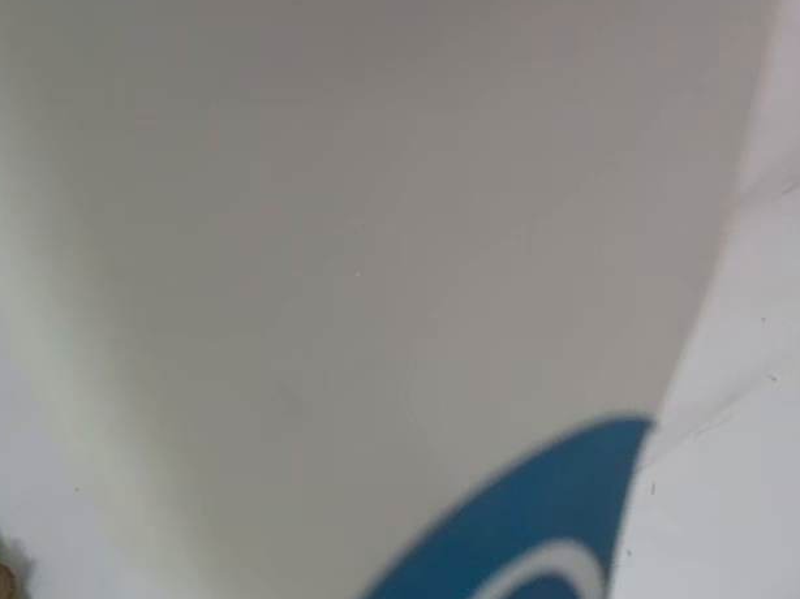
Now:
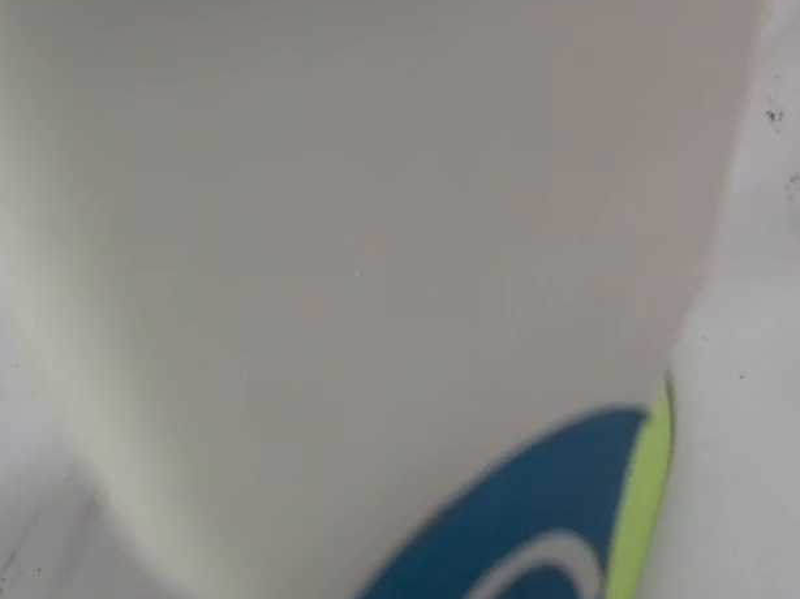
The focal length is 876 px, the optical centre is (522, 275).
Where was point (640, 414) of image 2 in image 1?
moved
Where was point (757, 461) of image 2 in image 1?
out of view
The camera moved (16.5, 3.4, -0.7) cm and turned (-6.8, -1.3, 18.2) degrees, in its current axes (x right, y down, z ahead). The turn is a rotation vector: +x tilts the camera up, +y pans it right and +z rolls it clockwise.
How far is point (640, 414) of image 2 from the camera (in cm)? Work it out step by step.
Same point in image 1: it moved, so can't triangulate
Depth by eye ≈ 5.2 cm
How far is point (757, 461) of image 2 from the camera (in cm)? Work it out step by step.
Same point in image 1: out of view, so can't triangulate
Depth by eye ≈ 22.4 cm
